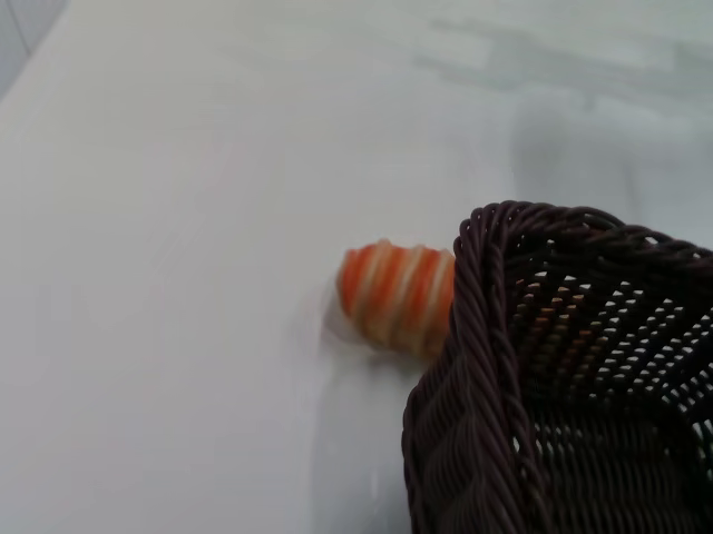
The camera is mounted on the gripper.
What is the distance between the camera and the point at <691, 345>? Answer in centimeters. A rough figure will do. 36cm
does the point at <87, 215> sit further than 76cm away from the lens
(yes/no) no
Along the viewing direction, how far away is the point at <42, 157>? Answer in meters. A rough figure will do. 0.49m
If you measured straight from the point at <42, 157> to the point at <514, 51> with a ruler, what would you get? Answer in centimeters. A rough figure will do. 40cm
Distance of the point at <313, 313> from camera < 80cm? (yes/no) yes
